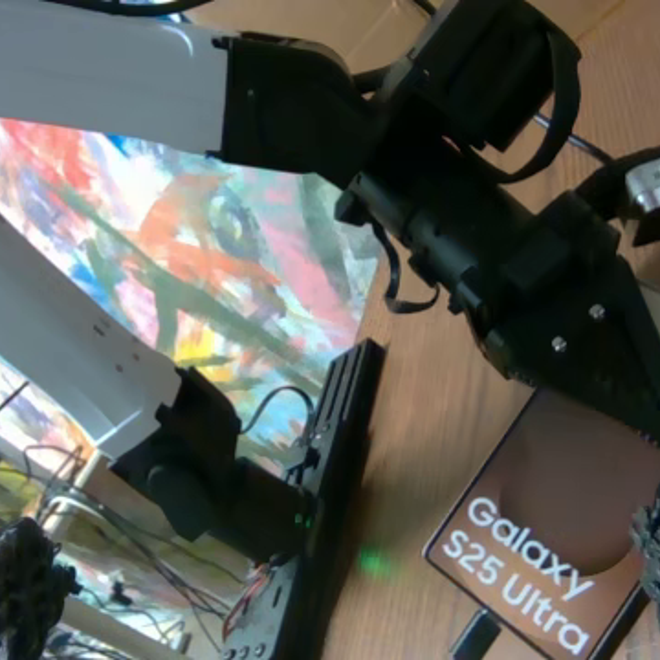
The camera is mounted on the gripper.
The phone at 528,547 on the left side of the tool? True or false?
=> False
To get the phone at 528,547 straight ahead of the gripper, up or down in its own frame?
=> Down
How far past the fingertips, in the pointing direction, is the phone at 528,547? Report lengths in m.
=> 0.117 m
